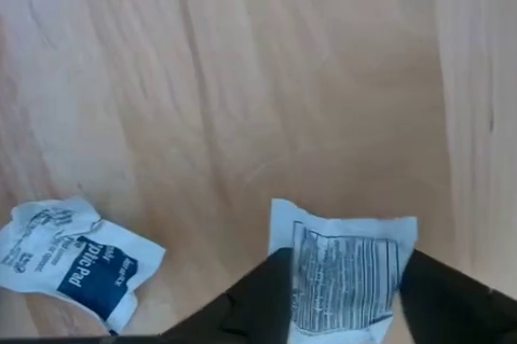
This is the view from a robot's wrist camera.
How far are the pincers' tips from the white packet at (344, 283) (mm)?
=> The straight-line distance between the gripper tips and the white packet at (344, 283) is 13 mm.
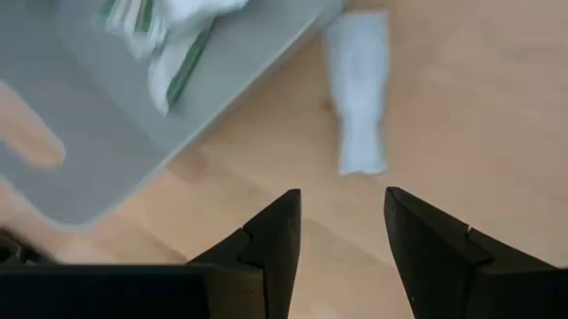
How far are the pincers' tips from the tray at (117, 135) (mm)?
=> The straight-line distance between the gripper tips and the tray at (117, 135) is 165 mm.
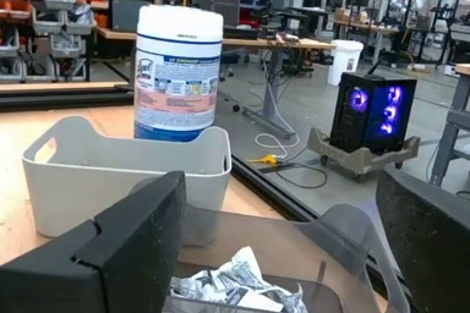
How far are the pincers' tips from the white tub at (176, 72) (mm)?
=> The straight-line distance between the gripper tips and the white tub at (176, 72) is 398 mm.
